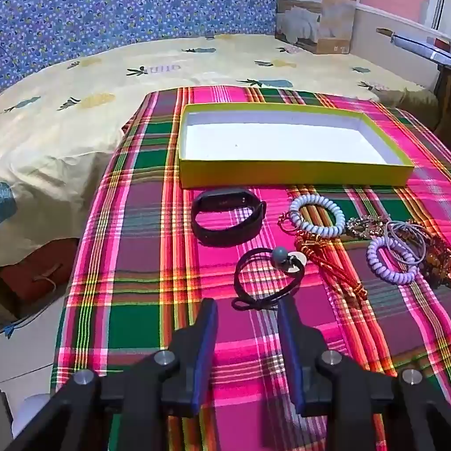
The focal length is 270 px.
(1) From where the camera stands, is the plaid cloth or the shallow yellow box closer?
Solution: The plaid cloth is closest.
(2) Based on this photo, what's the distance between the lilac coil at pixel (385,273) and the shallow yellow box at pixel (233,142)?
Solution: Just about 23.6 centimetres.
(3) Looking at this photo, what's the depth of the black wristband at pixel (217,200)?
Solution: About 24.5 centimetres.
